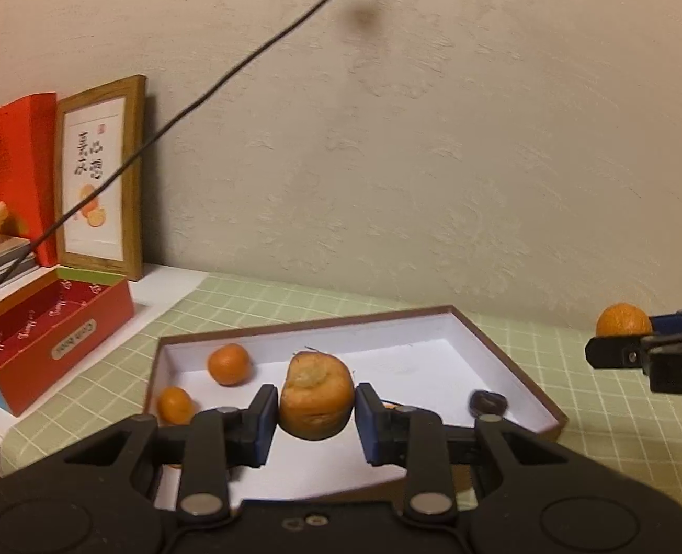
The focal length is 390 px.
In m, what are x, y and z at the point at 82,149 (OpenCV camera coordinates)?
(-0.466, -0.242, 0.571)

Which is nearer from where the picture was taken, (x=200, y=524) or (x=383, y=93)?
(x=200, y=524)

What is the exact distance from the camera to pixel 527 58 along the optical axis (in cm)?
39.4

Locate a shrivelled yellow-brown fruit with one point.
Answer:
[316, 395]

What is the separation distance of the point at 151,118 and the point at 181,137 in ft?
0.25

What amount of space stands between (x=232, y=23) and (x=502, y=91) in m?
0.39

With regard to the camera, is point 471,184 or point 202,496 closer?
point 202,496

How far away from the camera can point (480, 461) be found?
0.279 feet

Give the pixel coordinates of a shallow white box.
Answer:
[432, 348]

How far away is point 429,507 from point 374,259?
502mm

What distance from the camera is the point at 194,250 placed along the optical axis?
63.8cm

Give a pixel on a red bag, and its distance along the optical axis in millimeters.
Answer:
(21, 170), 573 millimeters

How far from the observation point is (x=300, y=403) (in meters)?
0.13

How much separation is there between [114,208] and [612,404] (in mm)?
764

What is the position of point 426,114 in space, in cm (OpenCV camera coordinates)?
(11.1, -20.8, 46.2)

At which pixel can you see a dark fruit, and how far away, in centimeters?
[487, 402], 31.5 centimeters

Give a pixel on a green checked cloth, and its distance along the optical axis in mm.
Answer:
(614,442), 285 mm

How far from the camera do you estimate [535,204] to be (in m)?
0.46

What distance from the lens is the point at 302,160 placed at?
0.53m

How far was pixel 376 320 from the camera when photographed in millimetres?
419

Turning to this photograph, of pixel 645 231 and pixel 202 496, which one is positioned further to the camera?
pixel 645 231

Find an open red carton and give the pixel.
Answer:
(61, 343)

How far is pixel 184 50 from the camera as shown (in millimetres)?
507
